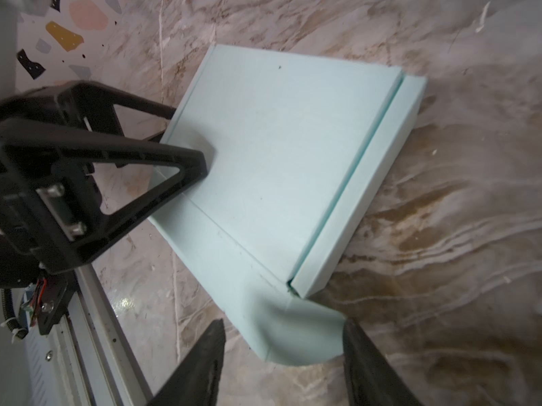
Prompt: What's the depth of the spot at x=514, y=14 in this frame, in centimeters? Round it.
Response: 11 centimeters or so.

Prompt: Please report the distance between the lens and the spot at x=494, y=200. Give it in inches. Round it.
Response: That's 4 inches.

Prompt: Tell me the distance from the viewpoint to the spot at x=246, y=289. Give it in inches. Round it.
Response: 4 inches from the camera.

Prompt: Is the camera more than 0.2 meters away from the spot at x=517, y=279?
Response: nope

